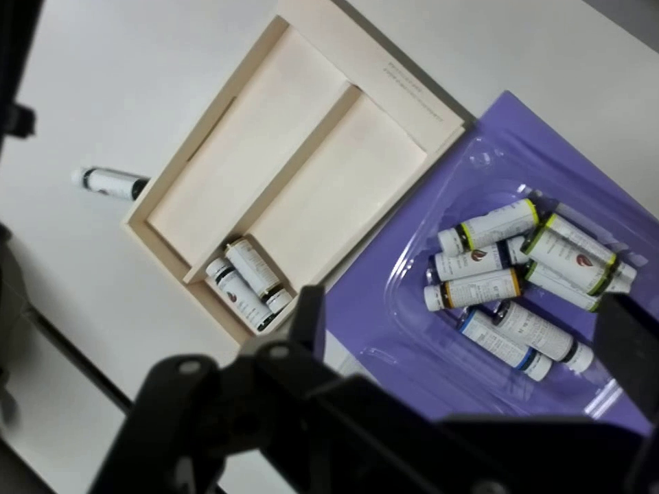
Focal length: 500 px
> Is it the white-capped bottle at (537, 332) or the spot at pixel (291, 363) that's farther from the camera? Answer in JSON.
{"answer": "white-capped bottle at (537, 332)"}
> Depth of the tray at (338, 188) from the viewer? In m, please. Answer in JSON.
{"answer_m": 0.45}
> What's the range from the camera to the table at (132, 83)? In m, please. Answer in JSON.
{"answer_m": 0.51}
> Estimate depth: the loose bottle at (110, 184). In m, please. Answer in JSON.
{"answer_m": 0.52}
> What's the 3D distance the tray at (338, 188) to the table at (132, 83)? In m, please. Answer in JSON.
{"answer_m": 0.24}
